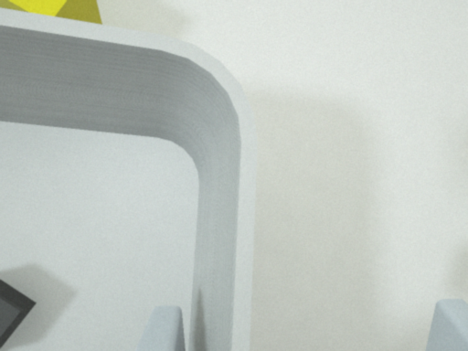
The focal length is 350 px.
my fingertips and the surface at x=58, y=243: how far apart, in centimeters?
9.9
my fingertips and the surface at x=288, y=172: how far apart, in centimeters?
7.5
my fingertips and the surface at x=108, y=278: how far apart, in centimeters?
8.0
